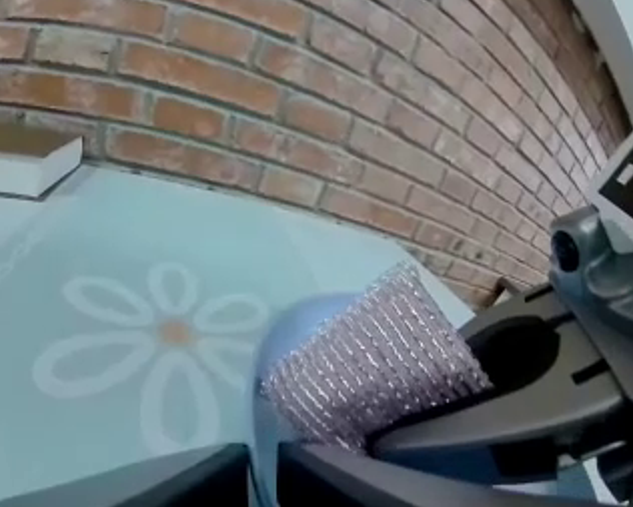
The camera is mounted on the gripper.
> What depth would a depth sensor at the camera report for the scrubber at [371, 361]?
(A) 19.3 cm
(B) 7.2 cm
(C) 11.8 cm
(C)
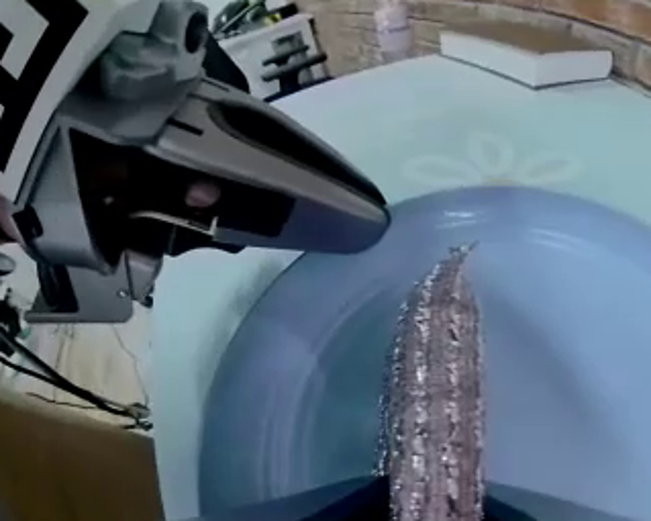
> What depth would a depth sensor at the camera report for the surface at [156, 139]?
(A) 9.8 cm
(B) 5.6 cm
(A)
